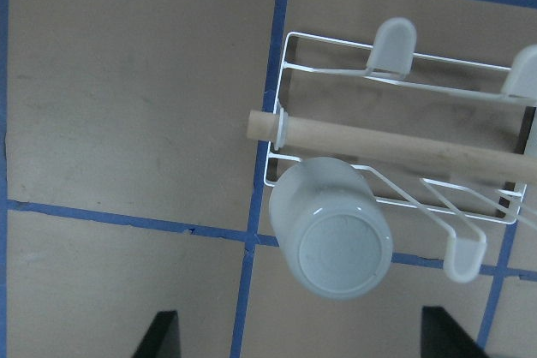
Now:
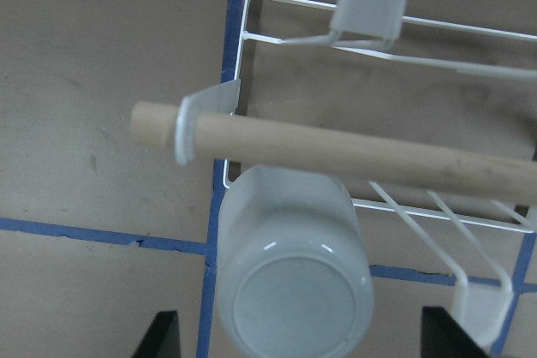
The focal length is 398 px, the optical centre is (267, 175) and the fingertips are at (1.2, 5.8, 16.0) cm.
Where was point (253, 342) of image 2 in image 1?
[311, 275]
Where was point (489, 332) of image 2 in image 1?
[471, 270]
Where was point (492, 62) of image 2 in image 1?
[475, 87]
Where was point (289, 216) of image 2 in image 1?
[335, 190]
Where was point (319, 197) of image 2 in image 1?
[351, 180]
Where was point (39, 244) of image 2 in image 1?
[108, 231]
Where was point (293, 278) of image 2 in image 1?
[339, 230]
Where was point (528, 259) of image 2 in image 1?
[510, 247]
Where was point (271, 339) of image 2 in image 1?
[323, 273]
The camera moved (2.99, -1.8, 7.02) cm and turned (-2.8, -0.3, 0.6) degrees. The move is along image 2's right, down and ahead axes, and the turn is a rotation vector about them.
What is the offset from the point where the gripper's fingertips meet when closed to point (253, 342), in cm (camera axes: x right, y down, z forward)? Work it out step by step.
Match in image 1: (311, 275)
Lens distortion: small
Without the rotation = (311, 275) rotated by (2.8, 0.3, -0.6) degrees = (314, 254)
Shift in y = 254 - 342 = -88 px
Pixels from centre = 254 - 175 = 79 px
Depth = (focal length * move down - pixels from centre * move ahead) / shift = (398 * (-1.8) - 79 * 7.02) / (-88) = (-716.4 - 554.58) / (-88) = -1270.98 / (-88) = 14.4 cm
Right of the camera = (x - centre x) * depth / focal length = (253 - 267) * 14.4 / 398 = -0.5 cm
Down from the camera = (y - centre y) * depth / focal length = (342 - 175) * 14.4 / 398 = 6.0 cm
Offset = (right, down, depth) - fingertips = (-0.5, 6.0, 14.4) - (1.2, 5.8, 16.0) = (-1.7, 0.2, -1.6) cm
Would the fingertips close on that exact spot? yes
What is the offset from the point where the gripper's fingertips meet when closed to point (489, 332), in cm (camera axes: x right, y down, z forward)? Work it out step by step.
Match in image 1: (471, 270)
Lens distortion: small
Without the rotation = (471, 270) rotated by (2.8, 0.3, -0.6) degrees = (472, 248)
Shift in y = 248 - 332 = -84 px
Pixels from centre = 248 - 175 = 73 px
Depth = (focal length * move down - pixels from centre * move ahead) / shift = (398 * (-1.8) - 73 * 7.02) / (-84) = (-716.4 - 512.46) / (-84) = -1228.86 / (-84) = 14.6 cm
Right of the camera = (x - centre x) * depth / focal length = (489 - 267) * 14.6 / 398 = 8.1 cm
Down from the camera = (y - centre y) * depth / focal length = (332 - 175) * 14.6 / 398 = 5.8 cm
Offset = (right, down, depth) - fingertips = (8.1, 5.8, 14.6) - (1.2, 5.8, 16.0) = (6.9, 0.0, -1.4) cm
Would the fingertips close on that exact spot? no
